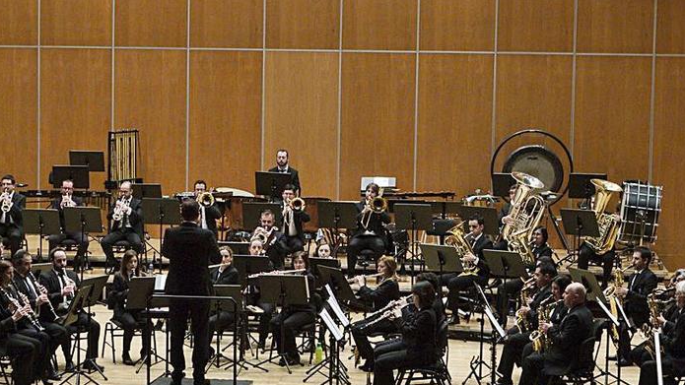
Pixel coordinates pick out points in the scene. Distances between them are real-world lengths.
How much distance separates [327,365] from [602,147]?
9.70 m

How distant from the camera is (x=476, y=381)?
44.5 feet

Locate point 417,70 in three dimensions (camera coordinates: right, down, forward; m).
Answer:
(1.18, -1.92, 22.31)

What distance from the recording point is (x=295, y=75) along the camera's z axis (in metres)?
22.4

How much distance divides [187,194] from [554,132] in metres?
6.09

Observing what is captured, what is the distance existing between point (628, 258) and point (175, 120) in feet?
24.6

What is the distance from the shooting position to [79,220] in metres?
17.0

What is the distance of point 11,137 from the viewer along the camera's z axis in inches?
885

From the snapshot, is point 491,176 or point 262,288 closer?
point 262,288

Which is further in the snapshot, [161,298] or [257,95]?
[257,95]

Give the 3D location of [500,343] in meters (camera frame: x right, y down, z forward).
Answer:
(1.68, 1.61, 15.12)

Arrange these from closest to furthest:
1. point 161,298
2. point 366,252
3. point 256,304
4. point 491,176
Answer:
point 161,298 → point 256,304 → point 366,252 → point 491,176

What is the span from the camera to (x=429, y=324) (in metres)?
12.1

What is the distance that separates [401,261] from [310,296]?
533cm

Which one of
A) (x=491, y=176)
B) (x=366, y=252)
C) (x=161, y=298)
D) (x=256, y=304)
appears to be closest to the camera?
(x=161, y=298)

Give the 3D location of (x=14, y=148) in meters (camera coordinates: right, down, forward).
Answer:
(-5.27, -0.71, 22.48)

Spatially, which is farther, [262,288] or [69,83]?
[69,83]

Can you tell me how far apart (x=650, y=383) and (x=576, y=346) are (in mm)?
687

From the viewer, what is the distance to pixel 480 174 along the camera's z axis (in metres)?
22.3

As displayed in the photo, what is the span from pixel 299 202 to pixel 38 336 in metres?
5.38

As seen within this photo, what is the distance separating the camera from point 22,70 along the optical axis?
22.4 metres

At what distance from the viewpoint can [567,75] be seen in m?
22.1

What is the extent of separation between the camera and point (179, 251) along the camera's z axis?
1159 centimetres
